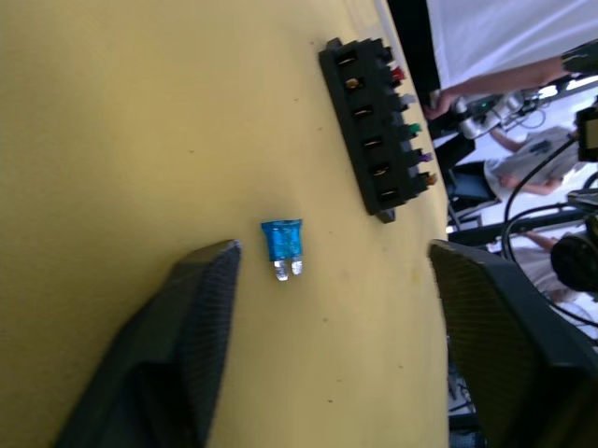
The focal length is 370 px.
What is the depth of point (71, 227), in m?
0.069
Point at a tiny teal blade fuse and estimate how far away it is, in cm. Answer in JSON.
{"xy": [281, 241], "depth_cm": 11.7}
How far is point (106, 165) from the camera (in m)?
0.079
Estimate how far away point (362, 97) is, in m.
0.194
